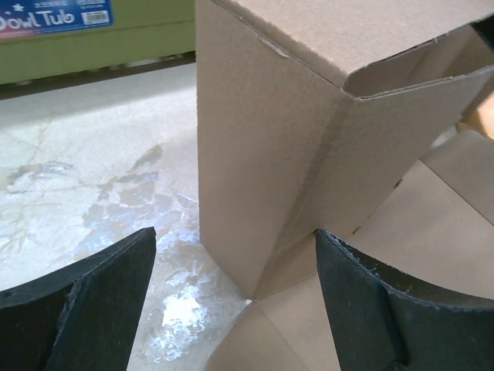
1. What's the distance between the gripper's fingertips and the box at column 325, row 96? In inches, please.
roughly 3.5 inches
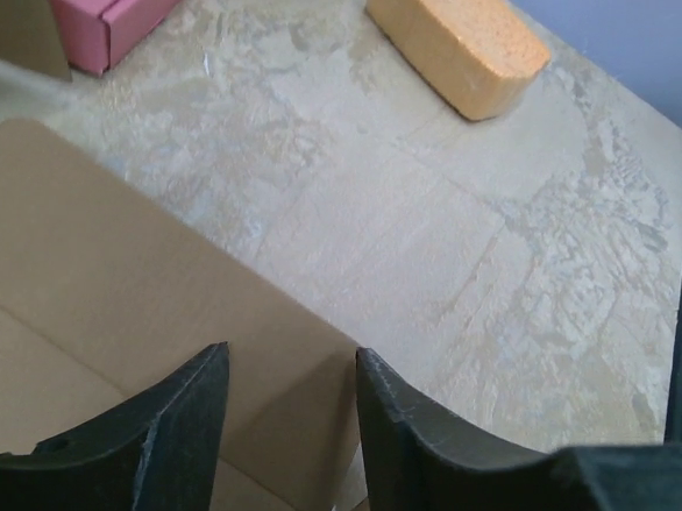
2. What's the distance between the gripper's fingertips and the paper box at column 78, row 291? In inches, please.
roughly 2.9 inches
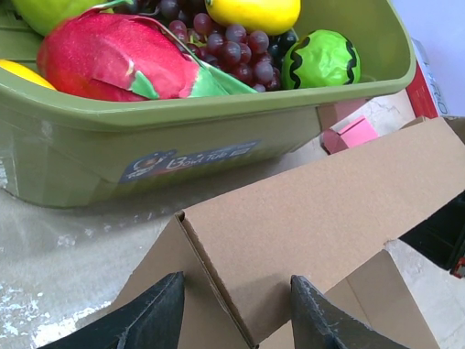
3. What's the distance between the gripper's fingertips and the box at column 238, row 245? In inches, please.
roughly 0.6 inches
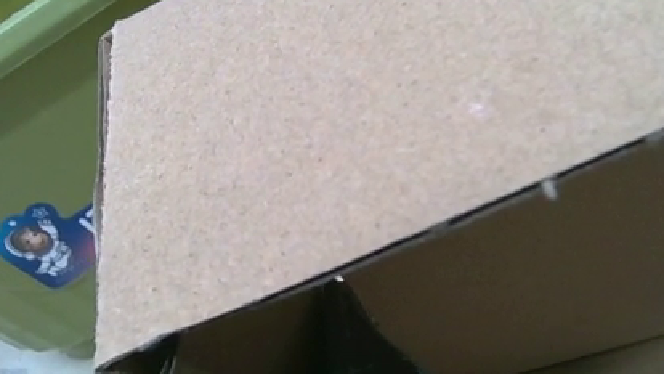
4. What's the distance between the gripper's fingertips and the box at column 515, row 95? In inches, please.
roughly 3.6 inches
